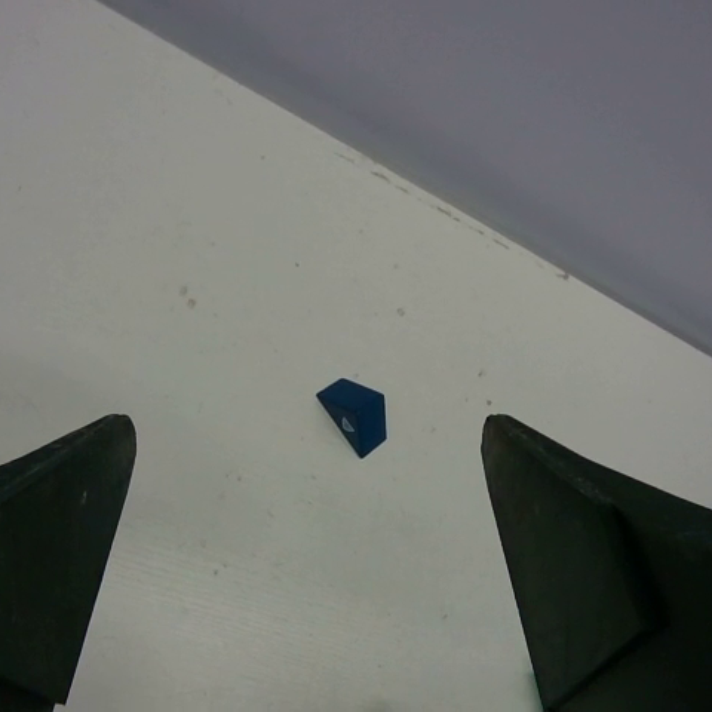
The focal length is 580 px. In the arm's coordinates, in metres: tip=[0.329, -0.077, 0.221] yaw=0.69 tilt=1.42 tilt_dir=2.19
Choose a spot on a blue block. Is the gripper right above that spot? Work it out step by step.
Blue block: pixel (356, 407)
Where the gripper would land: (148, 596)
Gap right in the picture ≈ 0.116 m
Gap up in the picture ≈ 0.128 m
Picture right, in the arm's axes = (cos(yaw), sin(yaw)) = (cos(0.69), sin(0.69)) = (0.771, 0.637)
Picture up, in the arm's axes = (-sin(yaw), cos(yaw)) = (-0.637, 0.771)
Move = gap right * picture right + gap up * picture up = 0.116 * (0.771, 0.637) + 0.128 * (-0.637, 0.771) = (0.008, 0.173) m
New position = tip + move = (0.329, -0.077) + (0.008, 0.173) = (0.337, 0.096) m
Length of the move = sqrt(0.008^2 + 0.173^2) = 0.173 m
Lined up (within 0.02 m)? 0.173 >= 0.02, so no
